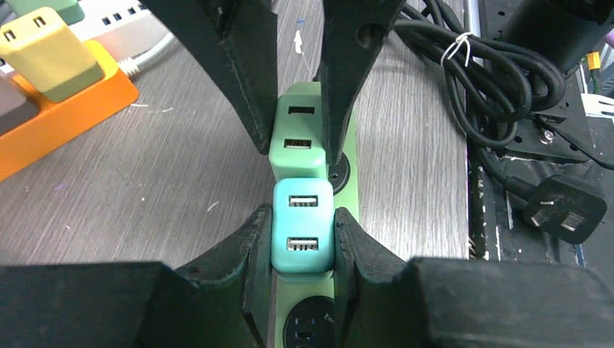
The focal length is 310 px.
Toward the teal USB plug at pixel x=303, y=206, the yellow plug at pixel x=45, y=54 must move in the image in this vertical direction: down.
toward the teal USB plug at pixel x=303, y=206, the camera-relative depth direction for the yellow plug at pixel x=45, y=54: closer
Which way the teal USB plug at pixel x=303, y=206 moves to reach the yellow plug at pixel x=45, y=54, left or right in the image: left.
